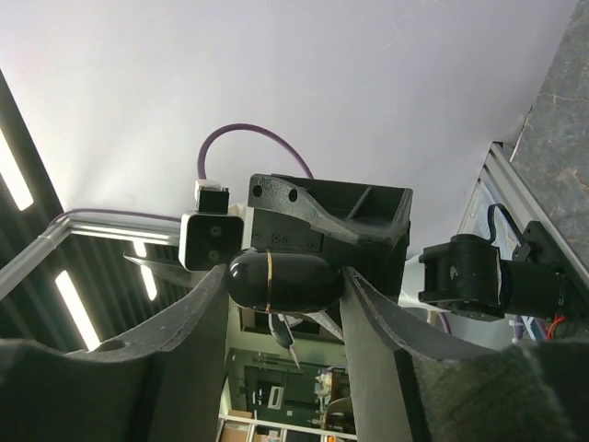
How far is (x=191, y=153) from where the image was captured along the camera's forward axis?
735mm

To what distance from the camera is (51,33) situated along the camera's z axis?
2.057 feet

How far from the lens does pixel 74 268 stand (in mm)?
2925

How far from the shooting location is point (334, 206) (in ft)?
0.721

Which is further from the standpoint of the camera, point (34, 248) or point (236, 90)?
point (34, 248)

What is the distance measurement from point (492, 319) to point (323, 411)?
4309 mm

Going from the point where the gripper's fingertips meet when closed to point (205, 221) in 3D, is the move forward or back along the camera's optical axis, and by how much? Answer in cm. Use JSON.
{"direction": "forward", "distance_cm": 11.1}

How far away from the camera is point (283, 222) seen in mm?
237

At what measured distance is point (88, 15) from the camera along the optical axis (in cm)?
59.8

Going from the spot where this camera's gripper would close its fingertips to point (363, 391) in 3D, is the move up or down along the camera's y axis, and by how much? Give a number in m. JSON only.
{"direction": "down", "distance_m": 0.026}

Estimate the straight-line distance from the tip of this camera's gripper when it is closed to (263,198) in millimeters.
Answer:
89

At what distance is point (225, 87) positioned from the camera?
2.110 feet

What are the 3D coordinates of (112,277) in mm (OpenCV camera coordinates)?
(-1707, 530, 3392)

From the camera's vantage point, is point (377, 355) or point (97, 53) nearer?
point (377, 355)

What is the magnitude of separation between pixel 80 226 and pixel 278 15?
670 millimetres

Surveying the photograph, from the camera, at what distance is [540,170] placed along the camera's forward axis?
1.569 feet

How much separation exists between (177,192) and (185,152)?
0.358 ft

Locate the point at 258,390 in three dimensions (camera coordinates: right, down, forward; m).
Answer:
(-0.405, 1.978, 4.191)

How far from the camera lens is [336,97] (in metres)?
0.629

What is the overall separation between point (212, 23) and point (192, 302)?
60.1 centimetres

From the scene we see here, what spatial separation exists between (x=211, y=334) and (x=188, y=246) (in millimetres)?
169

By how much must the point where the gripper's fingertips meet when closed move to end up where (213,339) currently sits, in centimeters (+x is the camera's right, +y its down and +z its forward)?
(-2.0, 1.3, -4.7)

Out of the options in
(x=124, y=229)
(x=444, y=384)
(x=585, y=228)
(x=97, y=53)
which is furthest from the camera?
(x=124, y=229)

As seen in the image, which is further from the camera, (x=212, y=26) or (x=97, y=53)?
(x=97, y=53)

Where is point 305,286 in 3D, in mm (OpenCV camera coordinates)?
(5, 24, 132)

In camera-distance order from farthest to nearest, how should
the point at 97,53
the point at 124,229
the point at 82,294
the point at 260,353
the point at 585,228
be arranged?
the point at 260,353 → the point at 82,294 → the point at 124,229 → the point at 97,53 → the point at 585,228

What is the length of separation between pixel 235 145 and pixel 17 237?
2385 mm
